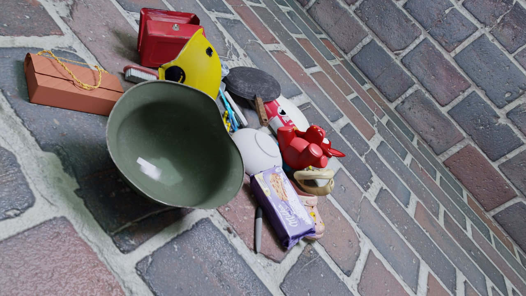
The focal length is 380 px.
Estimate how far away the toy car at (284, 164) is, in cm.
115.7
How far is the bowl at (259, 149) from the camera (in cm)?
105.4
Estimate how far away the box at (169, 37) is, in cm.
99.3
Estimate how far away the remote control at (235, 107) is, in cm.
113.7
